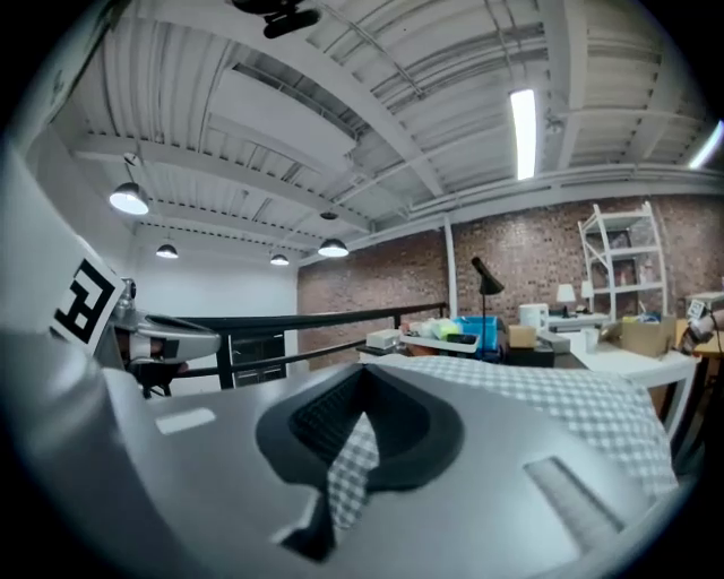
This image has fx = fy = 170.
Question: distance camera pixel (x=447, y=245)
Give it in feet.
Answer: Close to 9.0 ft.

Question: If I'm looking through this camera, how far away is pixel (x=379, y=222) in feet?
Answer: Pixel (x=379, y=222) sits about 13.4 ft away.

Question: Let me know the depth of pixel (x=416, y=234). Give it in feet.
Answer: That's 10.8 ft.

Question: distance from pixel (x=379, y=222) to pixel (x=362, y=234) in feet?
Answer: The distance is about 2.0 ft.

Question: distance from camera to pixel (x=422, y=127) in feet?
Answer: 5.0 ft, roughly.

